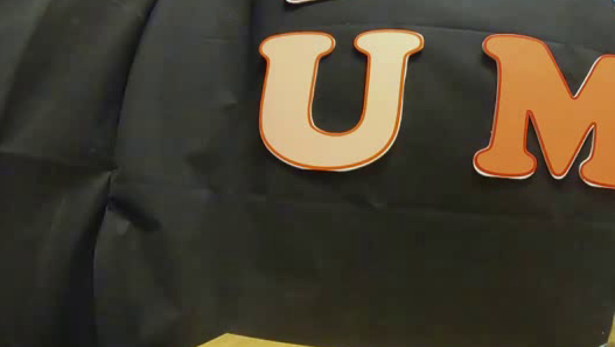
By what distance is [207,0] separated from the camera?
2.441 ft

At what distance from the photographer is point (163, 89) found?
70.4 centimetres

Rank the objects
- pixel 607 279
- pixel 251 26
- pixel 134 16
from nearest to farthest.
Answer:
pixel 607 279 → pixel 134 16 → pixel 251 26

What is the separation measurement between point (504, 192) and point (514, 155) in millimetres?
77

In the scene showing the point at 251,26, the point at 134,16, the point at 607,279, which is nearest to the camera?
the point at 607,279

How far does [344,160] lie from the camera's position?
0.665m

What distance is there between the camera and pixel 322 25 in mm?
720

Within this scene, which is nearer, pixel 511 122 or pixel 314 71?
pixel 511 122

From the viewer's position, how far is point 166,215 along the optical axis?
691 mm

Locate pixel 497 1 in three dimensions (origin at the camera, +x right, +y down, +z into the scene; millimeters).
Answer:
(361, -424, 633)

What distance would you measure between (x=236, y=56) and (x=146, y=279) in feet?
1.767

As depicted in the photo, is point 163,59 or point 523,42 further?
point 163,59

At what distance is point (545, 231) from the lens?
1.872ft

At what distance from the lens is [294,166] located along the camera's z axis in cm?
68.8

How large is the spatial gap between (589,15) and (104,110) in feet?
3.319

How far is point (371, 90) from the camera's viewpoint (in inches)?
26.35

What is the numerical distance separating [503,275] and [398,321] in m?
0.222

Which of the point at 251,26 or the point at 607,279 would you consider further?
the point at 251,26

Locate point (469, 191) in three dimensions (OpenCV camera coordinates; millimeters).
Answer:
(283, 32, 610)

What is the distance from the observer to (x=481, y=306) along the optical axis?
0.591 meters

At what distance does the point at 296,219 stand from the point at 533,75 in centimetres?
54.2

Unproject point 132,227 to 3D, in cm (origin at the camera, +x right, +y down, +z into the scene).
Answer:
(-35.3, 10.6, 67.8)

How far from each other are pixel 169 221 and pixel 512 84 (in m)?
0.707
